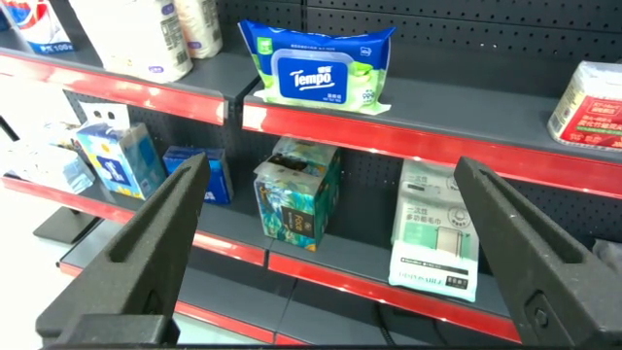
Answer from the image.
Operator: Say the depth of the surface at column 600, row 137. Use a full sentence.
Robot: Seen from the camera, the surface at column 600, row 137 lies at a depth of 14.9 inches.
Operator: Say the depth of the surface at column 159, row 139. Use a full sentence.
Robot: Seen from the camera, the surface at column 159, row 139 lies at a depth of 39.6 inches.
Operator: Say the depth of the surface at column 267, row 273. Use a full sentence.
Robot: Seen from the camera, the surface at column 267, row 273 lies at a depth of 41.5 inches.
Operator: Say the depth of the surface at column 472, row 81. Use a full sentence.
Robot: Seen from the camera, the surface at column 472, row 81 lies at a depth of 20.4 inches.
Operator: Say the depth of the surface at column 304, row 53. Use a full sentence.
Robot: Seen from the camera, the surface at column 304, row 53 lies at a depth of 15.9 inches.
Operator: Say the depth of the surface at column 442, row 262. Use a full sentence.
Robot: Seen from the camera, the surface at column 442, row 262 lies at a depth of 26.1 inches.
